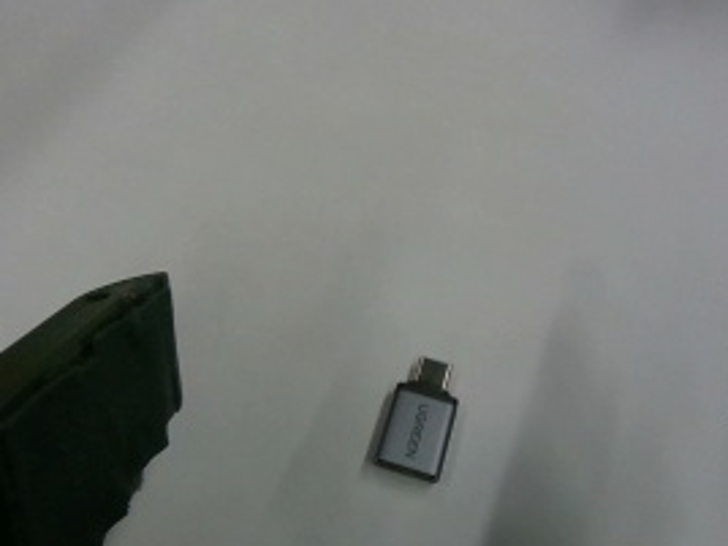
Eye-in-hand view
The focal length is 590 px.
Q: Do you think the white table seen at [370, 126] or the spot at pixel [590, 275] is closer to the camera?
A: spot at pixel [590, 275]
Q: What's the depth of the spot at pixel [604, 20] in this frame? Measure in centimeters.
A: 21.4
Q: What is the distance between the camera and the spot at pixel [20, 134]? Measure in centimeters.
A: 17.5
Q: Compute the depth of the spot at pixel [118, 300] in camera coordinates. Measure in centimeters.
A: 8.3
Q: which is deeper the spot at pixel [251, 539] or the spot at pixel [501, 4]
A: spot at pixel [501, 4]
Q: Tell me how far into the scene the spot at pixel [82, 224] sits, measured from the camera. Measure in centimeters.
A: 16.0
